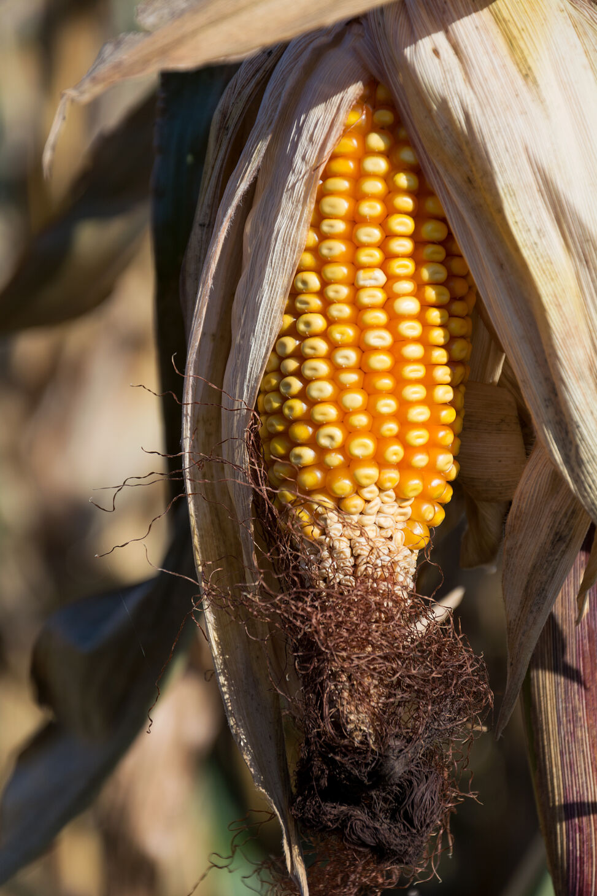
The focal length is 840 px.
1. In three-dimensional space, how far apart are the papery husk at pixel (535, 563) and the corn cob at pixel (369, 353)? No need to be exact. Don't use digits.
sixty-nine millimetres
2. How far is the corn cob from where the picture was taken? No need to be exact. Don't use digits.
one hundred ninety millimetres
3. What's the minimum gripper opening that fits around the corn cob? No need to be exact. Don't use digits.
forty-four millimetres
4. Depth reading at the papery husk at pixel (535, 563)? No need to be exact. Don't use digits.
two hundred nine millimetres
